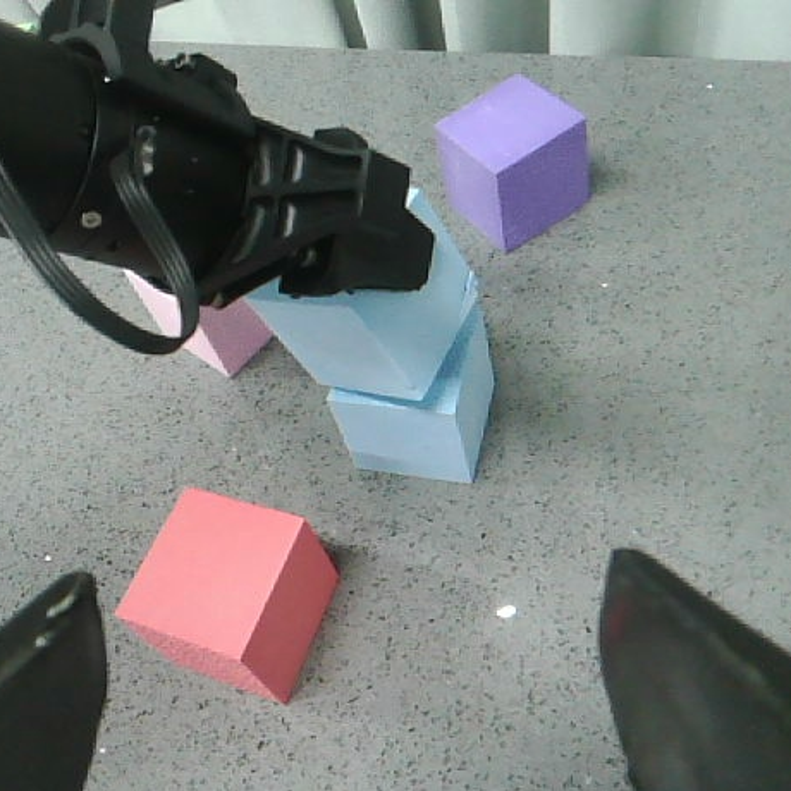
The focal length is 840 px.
Q1. Which has less clearance from the photo's bottom edge, the block seen at (233,585) or the pink cube seen at (229,336)?
A1. The block.

Q2. With scissors working down from the picture's top, which of the block seen at (233,585) or the pink cube seen at (229,336) do they reach first?
A2. The pink cube.

